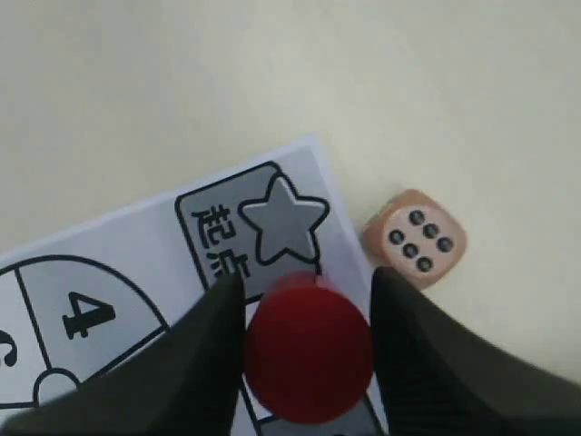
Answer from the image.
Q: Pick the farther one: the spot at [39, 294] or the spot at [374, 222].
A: That would be the spot at [39, 294].
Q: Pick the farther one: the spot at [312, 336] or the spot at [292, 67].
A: That would be the spot at [292, 67].
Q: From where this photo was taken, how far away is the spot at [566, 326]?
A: The camera is 17.8 cm from the spot at [566, 326].
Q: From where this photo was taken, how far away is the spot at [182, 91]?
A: About 19.7 cm from the camera.
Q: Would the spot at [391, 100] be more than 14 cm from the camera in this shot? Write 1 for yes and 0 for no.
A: 1
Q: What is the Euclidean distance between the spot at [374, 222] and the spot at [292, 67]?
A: It's about 7.8 cm.
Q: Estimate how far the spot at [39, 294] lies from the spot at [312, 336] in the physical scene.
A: 14.2 cm
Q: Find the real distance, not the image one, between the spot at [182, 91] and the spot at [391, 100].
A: 9.1 cm or so.
